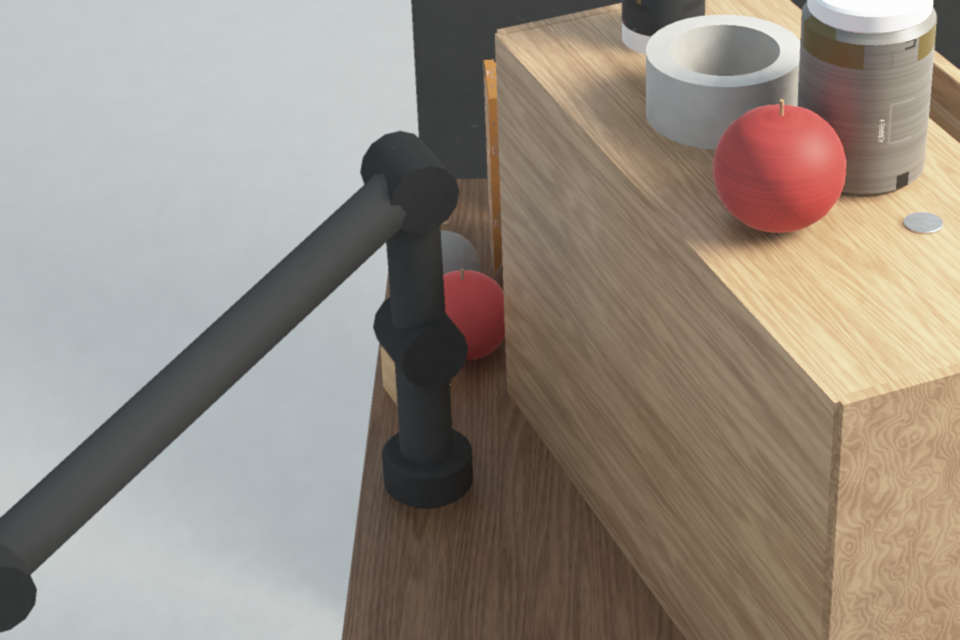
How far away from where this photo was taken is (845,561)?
142.6cm

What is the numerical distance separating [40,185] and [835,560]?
2845 mm

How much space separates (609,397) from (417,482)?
6.99 inches

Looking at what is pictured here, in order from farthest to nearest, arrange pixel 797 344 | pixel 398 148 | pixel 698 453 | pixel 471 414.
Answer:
pixel 471 414 → pixel 398 148 → pixel 698 453 → pixel 797 344

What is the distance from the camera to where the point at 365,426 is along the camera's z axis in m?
3.460

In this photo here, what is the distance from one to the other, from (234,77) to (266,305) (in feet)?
9.253

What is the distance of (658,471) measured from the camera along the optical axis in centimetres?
165.6

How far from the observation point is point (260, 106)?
168.55 inches

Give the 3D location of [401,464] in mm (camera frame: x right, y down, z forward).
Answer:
(-60, 110, 1807)

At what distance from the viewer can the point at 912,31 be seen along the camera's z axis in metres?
1.488

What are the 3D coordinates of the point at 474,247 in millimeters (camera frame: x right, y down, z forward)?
(-5, -65, 2128)

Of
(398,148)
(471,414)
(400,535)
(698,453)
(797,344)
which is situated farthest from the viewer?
(471,414)

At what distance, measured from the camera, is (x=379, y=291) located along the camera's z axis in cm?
375.9

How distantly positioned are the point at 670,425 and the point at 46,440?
199.8 cm

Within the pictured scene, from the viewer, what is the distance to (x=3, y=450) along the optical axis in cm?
344.1

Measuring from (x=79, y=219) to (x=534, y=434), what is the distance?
2216 mm

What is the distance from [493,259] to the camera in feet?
6.799

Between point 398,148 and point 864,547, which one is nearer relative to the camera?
point 864,547

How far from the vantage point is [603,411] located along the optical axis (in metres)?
1.733

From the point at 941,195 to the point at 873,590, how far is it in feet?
0.890

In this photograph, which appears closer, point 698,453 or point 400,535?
point 698,453

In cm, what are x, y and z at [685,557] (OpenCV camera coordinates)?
(14.2, 16.4, 164.6)
